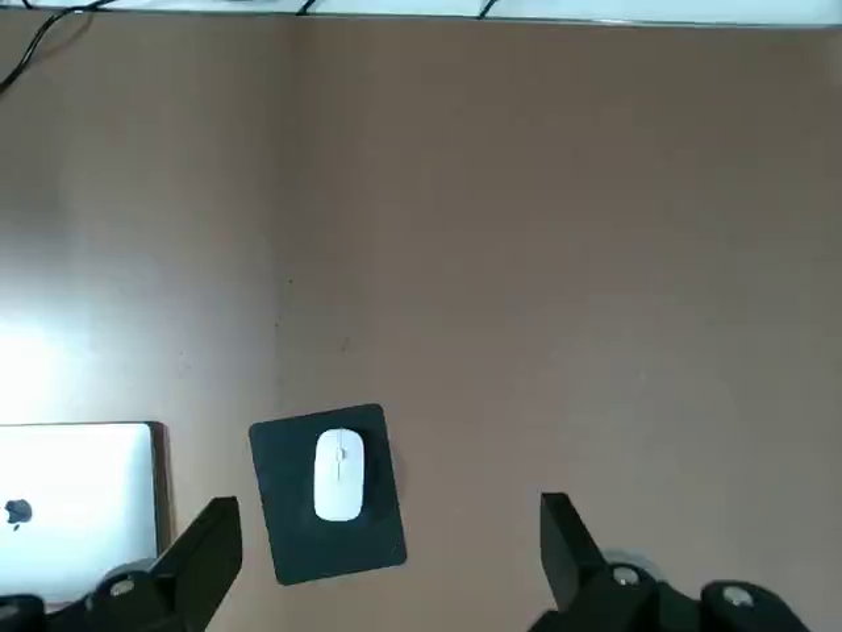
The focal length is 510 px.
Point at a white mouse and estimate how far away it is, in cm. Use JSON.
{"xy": [340, 453], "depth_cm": 59.3}
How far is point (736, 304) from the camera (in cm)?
62.8
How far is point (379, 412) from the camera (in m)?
0.615
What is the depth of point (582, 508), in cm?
63.8
